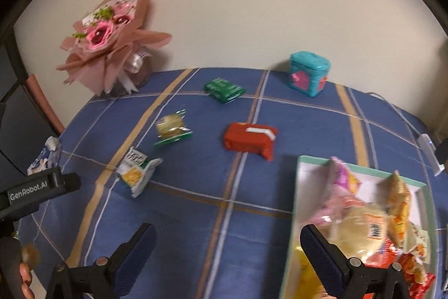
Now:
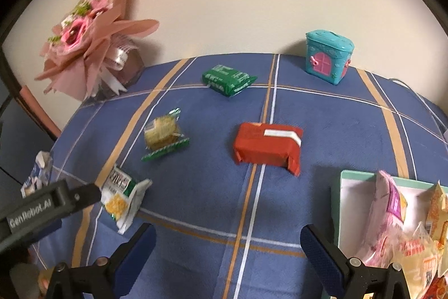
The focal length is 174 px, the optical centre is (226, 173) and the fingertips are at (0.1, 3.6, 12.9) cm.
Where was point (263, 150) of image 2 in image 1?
[245, 141]
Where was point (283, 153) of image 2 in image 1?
[259, 144]
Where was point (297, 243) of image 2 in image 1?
[268, 206]
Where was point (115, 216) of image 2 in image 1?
[130, 184]
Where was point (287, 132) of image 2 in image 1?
[264, 130]
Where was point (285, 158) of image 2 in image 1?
[260, 148]
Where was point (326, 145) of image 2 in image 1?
[296, 141]
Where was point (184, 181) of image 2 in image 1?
[187, 161]
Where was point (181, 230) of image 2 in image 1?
[182, 195]
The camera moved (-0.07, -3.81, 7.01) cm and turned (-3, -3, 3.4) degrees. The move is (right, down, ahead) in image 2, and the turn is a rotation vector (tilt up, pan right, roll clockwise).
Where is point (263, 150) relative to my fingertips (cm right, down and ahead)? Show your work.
Match in image 1: (245, 141)
Lens distortion: small
Corrected for the turn = (245, 141) rotated by (3, 3, -3.4) degrees = (252, 130)
Parallax in y = 130 - 150 = -20 px
Pixels from centre = 130 - 173 = -43 px
Depth = (focal length * move down - pixels from centre * move ahead) / parallax = (174 * (-3.81) - (-43) * 7.01) / (-20) = (-662.94 - (-301.43)) / (-20) = -361.51 / (-20) = 18.1 cm
Right of the camera = (x - centre x) * depth / focal length = (263 - 226) * 18.1 / 174 = 3.8 cm
Down from the camera = (y - centre y) * depth / focal length = (150 - 173) * 18.1 / 174 = -2.4 cm
From the fingertips = (right, down, depth) - fingertips = (3.8, -2.4, 18.1) - (0.1, 3.6, 12.9) = (3.7, -6.0, 5.2) cm
Is that point where the fingertips would close? no
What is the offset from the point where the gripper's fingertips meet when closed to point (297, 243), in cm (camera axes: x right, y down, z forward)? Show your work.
Match in image 1: (268, 206)
Lens distortion: too large to triangulate
Depth ~ 14.5 cm
Right of the camera ~ 6.7 cm
Down from the camera ~ 6.6 cm
From the fingertips = (right, down, depth) - fingertips = (6.7, 6.6, 14.5) - (0.1, 3.6, 12.9) = (6.6, 3.0, 1.6) cm
Is that point where the fingertips would close? no
